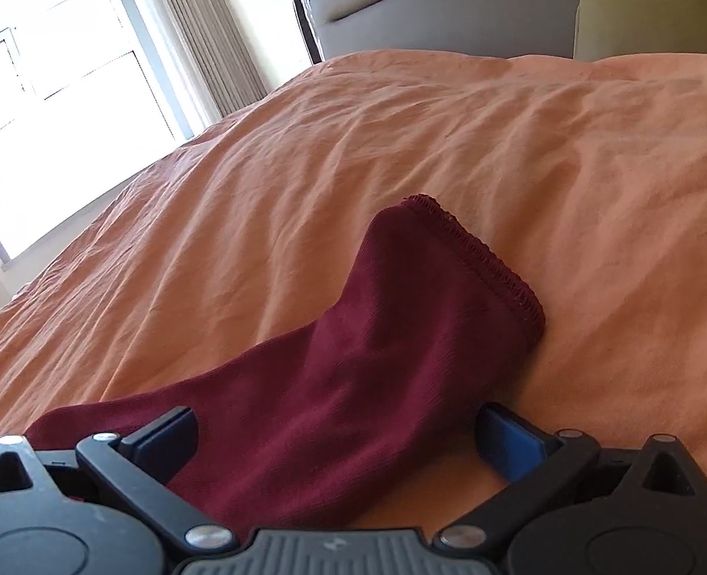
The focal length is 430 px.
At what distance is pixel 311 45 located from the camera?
1449 mm

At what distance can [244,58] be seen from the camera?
2276 mm

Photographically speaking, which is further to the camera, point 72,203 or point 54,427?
point 72,203

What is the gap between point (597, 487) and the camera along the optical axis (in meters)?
0.076

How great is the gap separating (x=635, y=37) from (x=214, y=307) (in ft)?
2.193

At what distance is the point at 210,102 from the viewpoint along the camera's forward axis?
225.8cm

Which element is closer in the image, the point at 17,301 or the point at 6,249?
the point at 17,301

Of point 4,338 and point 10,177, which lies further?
point 10,177

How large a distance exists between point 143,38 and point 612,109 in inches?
125.08

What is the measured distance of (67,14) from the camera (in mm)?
2177

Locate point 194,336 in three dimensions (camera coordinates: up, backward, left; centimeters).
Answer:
(-2.2, -18.5, 7.1)

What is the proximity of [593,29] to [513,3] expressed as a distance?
293 millimetres

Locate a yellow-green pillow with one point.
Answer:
(672,12)

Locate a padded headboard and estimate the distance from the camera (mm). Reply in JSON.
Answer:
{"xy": [450, 12], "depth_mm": 894}

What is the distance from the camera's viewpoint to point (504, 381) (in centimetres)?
13.2

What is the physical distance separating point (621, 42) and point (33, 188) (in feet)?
10.555

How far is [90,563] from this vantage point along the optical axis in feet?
0.137

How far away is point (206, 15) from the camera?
2.079 m

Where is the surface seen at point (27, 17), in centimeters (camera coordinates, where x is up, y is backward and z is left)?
(201.8, -200.8, 234.0)
